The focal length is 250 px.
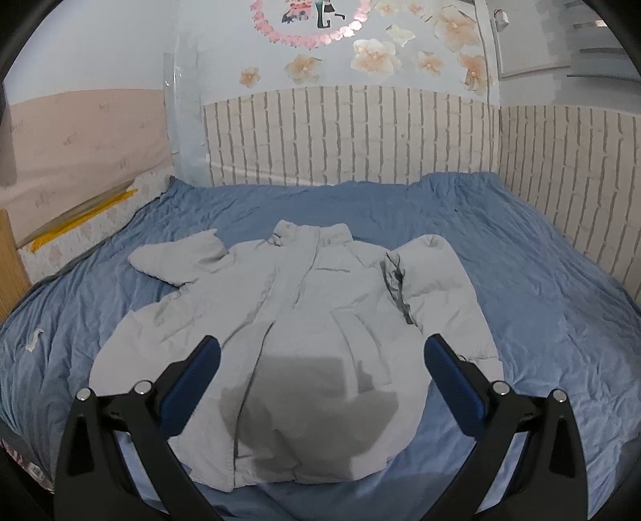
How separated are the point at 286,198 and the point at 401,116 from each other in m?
0.820

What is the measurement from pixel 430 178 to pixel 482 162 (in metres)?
0.454

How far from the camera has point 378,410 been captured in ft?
0.784

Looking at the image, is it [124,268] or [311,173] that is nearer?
[124,268]

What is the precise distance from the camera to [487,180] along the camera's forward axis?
1.116 metres

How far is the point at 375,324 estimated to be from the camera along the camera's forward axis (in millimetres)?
388

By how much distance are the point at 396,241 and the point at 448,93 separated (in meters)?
1.102

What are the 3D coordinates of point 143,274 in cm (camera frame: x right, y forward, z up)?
(-54.5, 61.8, -3.2)

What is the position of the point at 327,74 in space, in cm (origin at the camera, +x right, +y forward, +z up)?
(3.4, 109.9, 106.6)

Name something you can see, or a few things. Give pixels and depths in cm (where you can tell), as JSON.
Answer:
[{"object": "blue sheet", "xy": [540, 280]}, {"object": "pale grey padded jacket", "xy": [304, 316], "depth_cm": 39.0}]

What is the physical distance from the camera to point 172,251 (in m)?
0.613

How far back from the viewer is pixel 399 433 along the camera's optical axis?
227 millimetres

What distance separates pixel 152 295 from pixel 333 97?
130.5cm

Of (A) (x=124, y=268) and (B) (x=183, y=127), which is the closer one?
(A) (x=124, y=268)

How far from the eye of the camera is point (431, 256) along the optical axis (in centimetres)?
47.1

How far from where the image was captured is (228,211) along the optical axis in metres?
1.080

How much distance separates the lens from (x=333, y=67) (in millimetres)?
1070
